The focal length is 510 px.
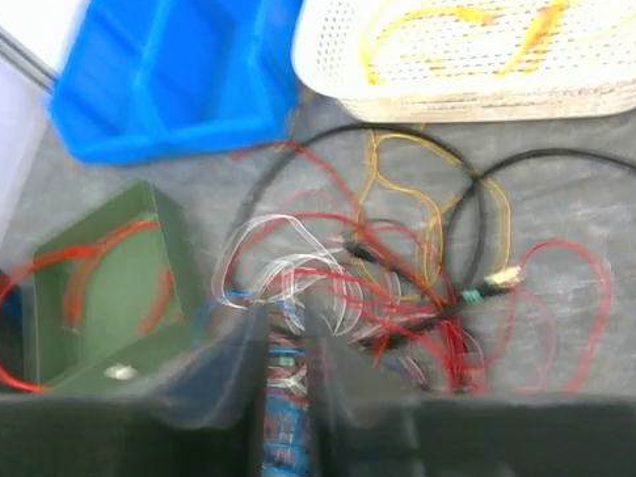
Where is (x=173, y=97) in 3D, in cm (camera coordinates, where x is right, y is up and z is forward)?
(-17.2, 16.8, 60.0)

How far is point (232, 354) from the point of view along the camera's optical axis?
0.318 feet

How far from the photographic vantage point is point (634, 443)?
34 millimetres

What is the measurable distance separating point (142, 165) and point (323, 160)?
0.266m

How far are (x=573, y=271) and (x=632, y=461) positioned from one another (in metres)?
0.434

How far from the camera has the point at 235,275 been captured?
0.545 m

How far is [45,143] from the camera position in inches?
31.01

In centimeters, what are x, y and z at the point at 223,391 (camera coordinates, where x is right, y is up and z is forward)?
(-1.5, -2.4, 7.9)

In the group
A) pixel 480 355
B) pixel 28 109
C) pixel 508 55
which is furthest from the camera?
pixel 28 109

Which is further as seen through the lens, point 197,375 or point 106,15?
point 106,15

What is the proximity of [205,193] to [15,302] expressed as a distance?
0.906 feet

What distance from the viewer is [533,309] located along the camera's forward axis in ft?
1.390

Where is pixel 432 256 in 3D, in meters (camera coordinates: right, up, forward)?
(0.103, -0.016, 0.472)

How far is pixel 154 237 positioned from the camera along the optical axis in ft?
2.006

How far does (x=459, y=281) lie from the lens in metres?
0.455

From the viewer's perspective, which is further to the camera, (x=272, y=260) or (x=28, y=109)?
(x=28, y=109)

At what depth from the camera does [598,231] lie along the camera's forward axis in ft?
1.408

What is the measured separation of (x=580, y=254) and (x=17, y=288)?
0.633 m

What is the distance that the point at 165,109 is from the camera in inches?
23.08

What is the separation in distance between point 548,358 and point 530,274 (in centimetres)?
7.0

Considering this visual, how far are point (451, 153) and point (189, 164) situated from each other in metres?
0.323

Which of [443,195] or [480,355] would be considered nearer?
[480,355]

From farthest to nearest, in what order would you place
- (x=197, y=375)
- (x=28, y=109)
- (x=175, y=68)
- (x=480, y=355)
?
(x=28, y=109)
(x=175, y=68)
(x=480, y=355)
(x=197, y=375)
